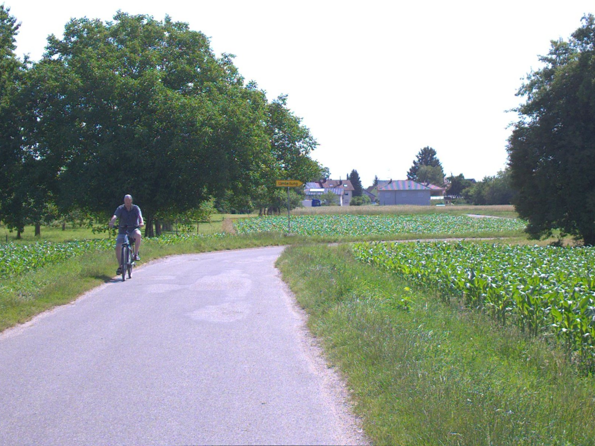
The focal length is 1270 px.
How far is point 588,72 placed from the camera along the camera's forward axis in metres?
54.8

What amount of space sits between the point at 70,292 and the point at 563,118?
3614 cm

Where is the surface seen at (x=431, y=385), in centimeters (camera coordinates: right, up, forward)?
(94, -113, 894)

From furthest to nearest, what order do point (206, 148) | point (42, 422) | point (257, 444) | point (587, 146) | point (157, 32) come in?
point (157, 32)
point (206, 148)
point (587, 146)
point (42, 422)
point (257, 444)

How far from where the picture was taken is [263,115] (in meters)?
65.1

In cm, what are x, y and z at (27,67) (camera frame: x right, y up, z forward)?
(-1491, 852, 6999)

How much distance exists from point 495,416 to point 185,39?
63.1 m

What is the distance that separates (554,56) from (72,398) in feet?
165

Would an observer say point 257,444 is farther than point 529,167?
No

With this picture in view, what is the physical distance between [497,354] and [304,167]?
194 ft

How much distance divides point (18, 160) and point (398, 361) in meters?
58.6

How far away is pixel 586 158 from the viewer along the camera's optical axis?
2047 inches

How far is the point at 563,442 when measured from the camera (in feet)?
23.8

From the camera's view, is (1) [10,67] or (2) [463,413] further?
(1) [10,67]

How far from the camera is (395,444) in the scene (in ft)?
25.9

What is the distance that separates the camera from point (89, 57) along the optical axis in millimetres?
70877

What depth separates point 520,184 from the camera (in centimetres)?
5549

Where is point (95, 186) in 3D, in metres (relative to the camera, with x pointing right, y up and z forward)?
(-10.33, 1.89, 64.97)

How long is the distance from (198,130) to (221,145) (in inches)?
66.6

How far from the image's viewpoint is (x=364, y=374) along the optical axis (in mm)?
11053

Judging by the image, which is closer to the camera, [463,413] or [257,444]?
[463,413]

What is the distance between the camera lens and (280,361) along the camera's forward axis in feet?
41.8

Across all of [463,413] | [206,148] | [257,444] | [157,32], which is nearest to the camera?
[463,413]
